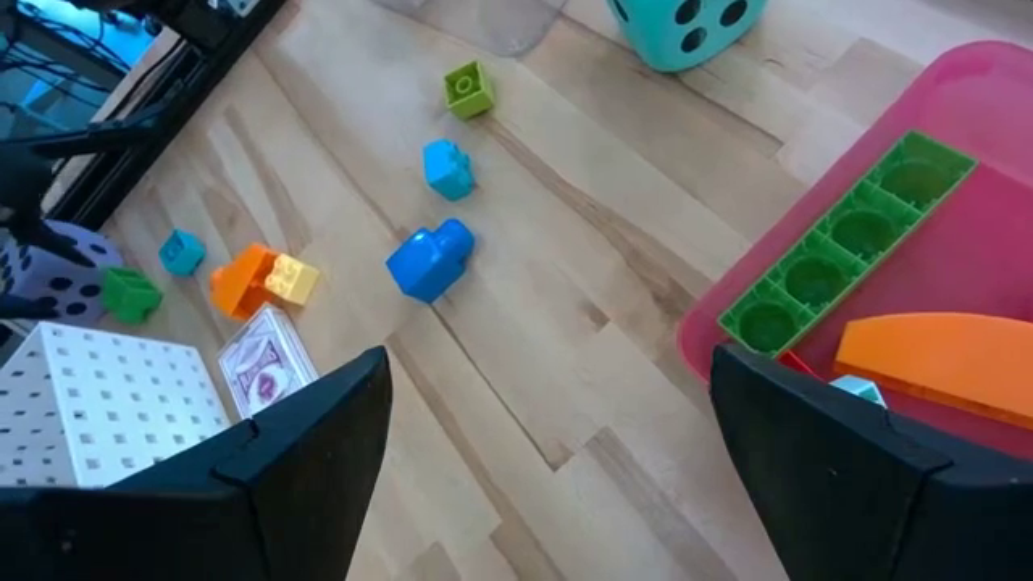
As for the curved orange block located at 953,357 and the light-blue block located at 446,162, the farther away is the light-blue block.
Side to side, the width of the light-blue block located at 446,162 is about three centimetres.
